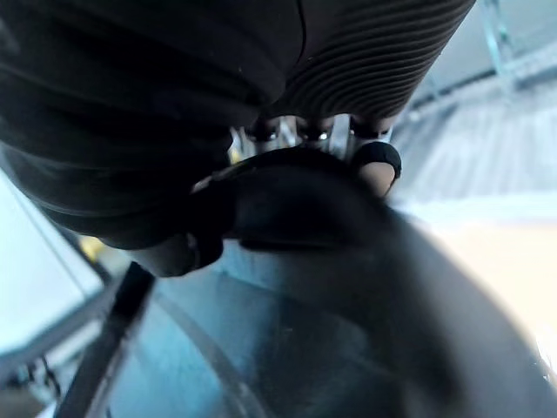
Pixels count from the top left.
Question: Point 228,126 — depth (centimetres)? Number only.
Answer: 6.3

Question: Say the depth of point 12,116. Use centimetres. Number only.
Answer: 4.3

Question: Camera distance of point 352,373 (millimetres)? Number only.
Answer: 87

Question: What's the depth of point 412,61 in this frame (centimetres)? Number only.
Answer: 6.9

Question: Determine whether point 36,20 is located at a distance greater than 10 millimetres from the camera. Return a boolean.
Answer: true

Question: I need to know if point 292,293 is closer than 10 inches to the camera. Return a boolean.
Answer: true

